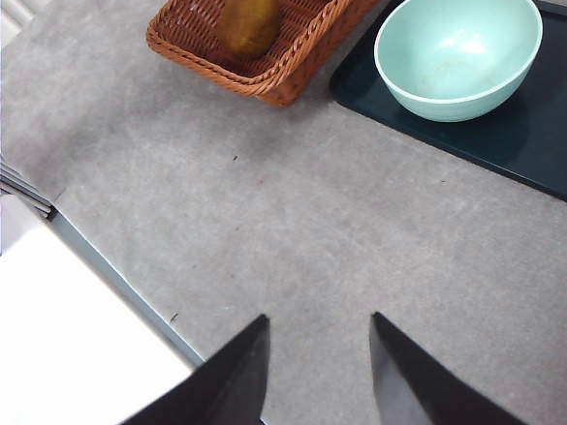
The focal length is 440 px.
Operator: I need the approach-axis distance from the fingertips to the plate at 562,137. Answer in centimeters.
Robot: 22.6cm
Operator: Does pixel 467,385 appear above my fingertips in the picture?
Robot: nope
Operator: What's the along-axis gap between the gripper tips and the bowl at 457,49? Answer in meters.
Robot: 0.314m
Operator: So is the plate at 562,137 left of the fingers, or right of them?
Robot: right
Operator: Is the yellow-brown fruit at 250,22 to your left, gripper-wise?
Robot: yep
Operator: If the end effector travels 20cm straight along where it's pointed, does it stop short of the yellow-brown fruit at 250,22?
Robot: yep
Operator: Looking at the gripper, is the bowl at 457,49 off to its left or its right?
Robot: right
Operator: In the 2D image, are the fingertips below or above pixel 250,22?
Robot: below
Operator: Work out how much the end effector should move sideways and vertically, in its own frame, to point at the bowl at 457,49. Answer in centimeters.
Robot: 12.4cm right, 7.5cm up
